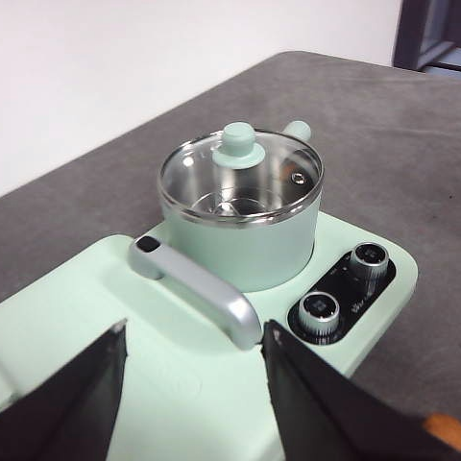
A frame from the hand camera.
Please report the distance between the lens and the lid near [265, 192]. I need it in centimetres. 45.3 cm
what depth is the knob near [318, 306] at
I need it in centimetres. 37.1 cm
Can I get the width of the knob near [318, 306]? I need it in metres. 0.031 m
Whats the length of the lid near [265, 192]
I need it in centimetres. 15.5 cm
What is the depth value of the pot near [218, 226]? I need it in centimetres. 36.8 cm
